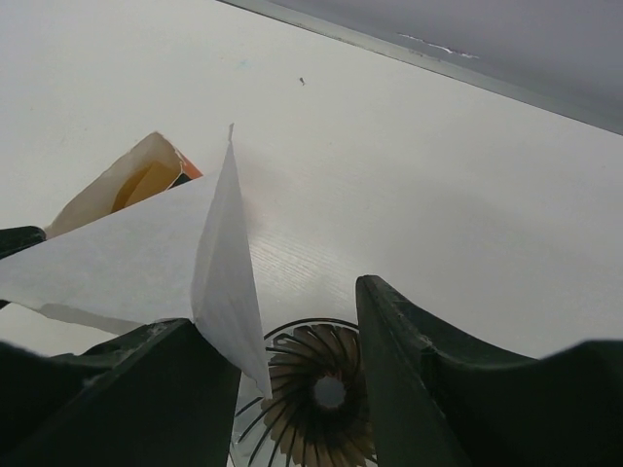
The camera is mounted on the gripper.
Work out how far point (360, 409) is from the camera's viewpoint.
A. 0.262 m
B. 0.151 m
A
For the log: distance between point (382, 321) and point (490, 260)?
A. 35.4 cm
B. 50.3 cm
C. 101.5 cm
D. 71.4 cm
A
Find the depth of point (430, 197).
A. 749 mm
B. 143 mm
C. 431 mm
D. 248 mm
C
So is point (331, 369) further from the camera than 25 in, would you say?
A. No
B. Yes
A
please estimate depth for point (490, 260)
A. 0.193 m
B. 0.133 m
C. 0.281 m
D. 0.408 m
D
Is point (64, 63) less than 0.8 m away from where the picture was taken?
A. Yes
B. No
A
